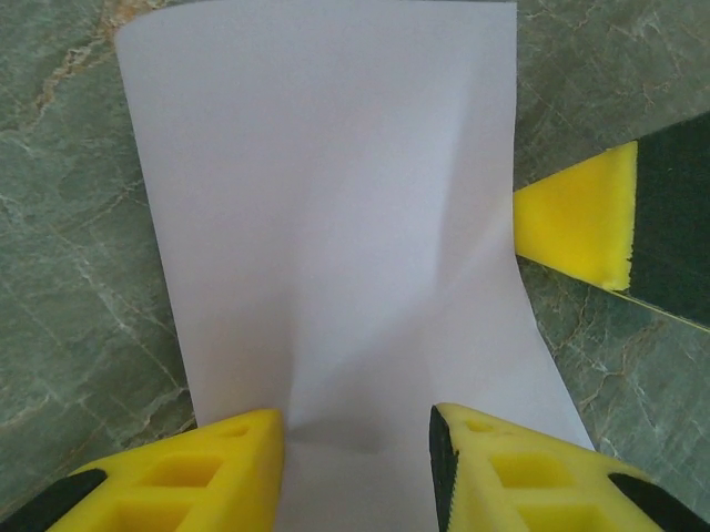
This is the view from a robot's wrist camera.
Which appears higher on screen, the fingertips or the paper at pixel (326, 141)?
The paper at pixel (326, 141).
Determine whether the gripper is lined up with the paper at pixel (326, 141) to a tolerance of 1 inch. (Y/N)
N.
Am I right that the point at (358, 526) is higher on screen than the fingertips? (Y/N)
N.
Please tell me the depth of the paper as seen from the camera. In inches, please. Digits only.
4.5
